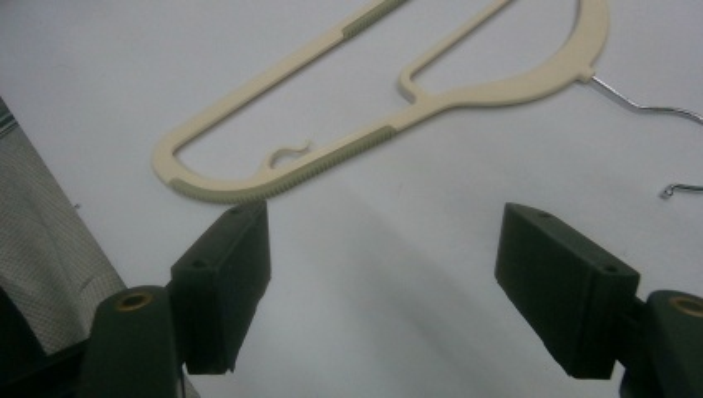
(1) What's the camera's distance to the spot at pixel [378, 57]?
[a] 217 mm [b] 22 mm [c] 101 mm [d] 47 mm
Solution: a
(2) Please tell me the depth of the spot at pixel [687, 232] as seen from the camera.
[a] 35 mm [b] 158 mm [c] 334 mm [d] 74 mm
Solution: b
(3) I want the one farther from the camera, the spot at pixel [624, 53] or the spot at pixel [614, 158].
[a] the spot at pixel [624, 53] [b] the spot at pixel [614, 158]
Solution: a
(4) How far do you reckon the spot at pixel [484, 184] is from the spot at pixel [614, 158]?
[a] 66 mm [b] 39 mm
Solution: a
